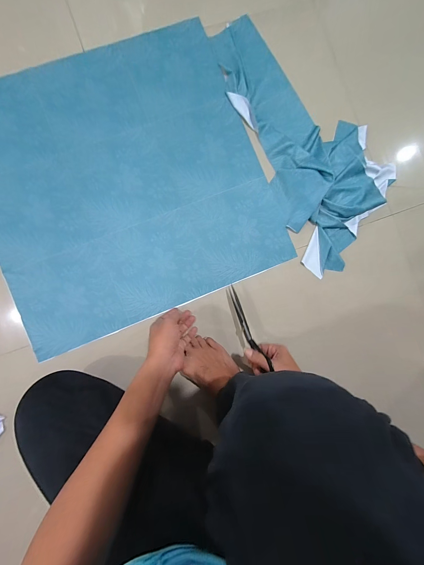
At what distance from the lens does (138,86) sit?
0.586 m

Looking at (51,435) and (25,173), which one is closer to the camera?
(51,435)

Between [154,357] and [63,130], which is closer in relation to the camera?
[154,357]

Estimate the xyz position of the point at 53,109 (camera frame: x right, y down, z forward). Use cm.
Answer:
(-36.6, -40.0, 56.3)

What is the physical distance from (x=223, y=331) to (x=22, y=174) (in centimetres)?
59.0

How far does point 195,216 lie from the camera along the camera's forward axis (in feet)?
1.931

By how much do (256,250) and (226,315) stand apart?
17.5cm

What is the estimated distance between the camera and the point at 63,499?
0.279 metres

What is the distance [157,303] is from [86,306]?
0.529 ft

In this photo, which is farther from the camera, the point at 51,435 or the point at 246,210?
the point at 246,210

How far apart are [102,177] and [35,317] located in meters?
0.357

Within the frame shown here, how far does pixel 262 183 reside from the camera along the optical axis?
59.7 centimetres

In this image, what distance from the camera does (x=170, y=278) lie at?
1.901 feet

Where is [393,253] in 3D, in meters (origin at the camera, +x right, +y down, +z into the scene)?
(0.474, -0.074, 0.631)

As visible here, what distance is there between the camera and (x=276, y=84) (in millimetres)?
604

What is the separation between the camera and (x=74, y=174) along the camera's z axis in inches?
22.38

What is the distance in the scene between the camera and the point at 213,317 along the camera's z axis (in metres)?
0.586

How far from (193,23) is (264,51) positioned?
0.604 ft

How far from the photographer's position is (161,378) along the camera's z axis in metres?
0.382

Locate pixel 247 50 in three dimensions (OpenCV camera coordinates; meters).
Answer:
(0.087, -0.563, 0.588)

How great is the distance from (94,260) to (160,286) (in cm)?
16.3
